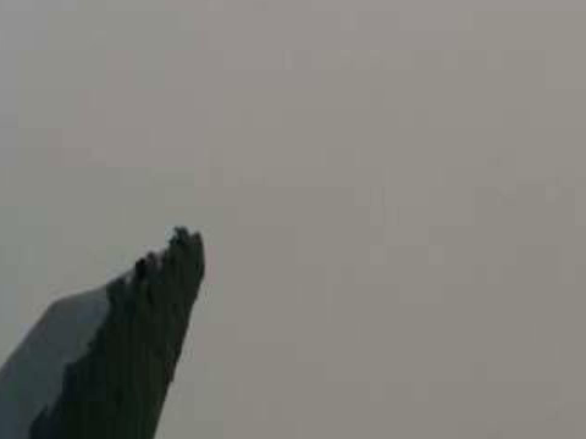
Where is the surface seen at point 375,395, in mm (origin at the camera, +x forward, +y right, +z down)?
(867, 124, 197)

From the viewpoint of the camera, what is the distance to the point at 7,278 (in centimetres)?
132.5

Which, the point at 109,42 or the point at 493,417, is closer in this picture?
the point at 493,417

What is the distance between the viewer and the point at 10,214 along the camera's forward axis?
134.1 cm

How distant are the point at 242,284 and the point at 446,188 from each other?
1.203ft

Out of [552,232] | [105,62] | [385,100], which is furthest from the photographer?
[105,62]

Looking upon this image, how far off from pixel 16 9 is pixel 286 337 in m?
0.863

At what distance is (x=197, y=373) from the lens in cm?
104.1

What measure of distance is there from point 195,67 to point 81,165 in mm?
296

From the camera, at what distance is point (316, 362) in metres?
0.925

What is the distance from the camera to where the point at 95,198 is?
121.5cm

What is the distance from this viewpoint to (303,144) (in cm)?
98.0

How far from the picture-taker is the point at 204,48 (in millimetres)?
1111

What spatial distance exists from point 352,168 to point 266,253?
0.180 m

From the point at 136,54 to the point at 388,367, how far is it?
0.674 m

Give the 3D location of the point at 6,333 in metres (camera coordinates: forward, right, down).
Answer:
(1.310, -0.565, 0.176)

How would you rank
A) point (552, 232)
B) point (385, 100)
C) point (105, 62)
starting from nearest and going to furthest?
point (552, 232) < point (385, 100) < point (105, 62)

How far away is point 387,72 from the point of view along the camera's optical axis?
912 millimetres

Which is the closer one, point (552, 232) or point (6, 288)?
point (552, 232)

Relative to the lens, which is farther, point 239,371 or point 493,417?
point 239,371

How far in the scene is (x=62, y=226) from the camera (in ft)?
4.120

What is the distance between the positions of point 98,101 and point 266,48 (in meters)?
0.386

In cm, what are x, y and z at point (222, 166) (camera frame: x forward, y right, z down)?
(106.0, -11.3, -6.7)
